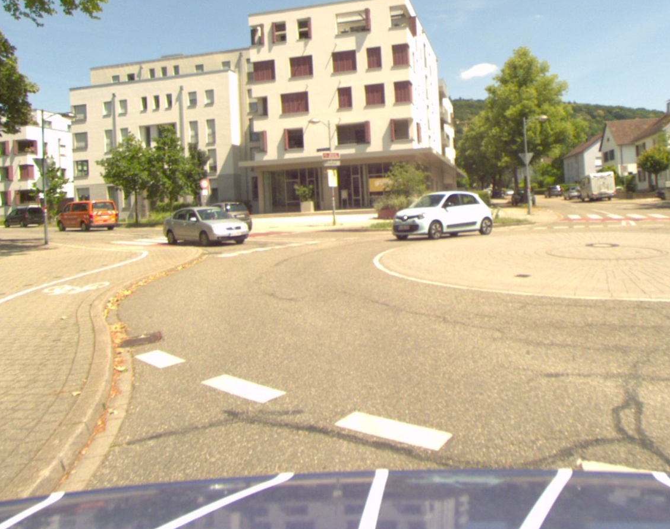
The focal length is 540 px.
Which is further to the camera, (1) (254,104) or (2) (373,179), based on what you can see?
(1) (254,104)

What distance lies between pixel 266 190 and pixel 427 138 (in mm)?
14876

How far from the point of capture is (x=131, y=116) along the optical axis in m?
54.8

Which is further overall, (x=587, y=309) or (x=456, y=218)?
(x=456, y=218)

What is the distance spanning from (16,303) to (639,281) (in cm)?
1069

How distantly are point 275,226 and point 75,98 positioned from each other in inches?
1463

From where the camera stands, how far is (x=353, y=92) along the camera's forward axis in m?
40.9

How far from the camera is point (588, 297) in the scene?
773 cm

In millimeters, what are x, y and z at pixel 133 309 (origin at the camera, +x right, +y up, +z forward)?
(-3245, -689, 9415)

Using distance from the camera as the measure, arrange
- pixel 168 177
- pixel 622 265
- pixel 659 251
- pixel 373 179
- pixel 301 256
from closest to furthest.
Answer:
pixel 622 265, pixel 659 251, pixel 301 256, pixel 168 177, pixel 373 179

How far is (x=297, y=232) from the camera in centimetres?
2640

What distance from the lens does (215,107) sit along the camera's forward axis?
5186cm

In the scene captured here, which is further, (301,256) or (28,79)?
(28,79)

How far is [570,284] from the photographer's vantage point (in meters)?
8.78

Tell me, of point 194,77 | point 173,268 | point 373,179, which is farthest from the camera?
point 194,77

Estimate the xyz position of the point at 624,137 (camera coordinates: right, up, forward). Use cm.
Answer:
(3939, 1703, 6833)

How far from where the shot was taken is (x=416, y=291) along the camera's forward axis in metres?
9.12

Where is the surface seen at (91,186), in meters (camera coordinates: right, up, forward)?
(-24.30, 8.14, 57.00)

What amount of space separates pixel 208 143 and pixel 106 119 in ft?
38.5

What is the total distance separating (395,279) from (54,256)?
1451cm

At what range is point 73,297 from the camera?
10399 mm

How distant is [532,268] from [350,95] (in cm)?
3344

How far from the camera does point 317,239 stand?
21.8 m
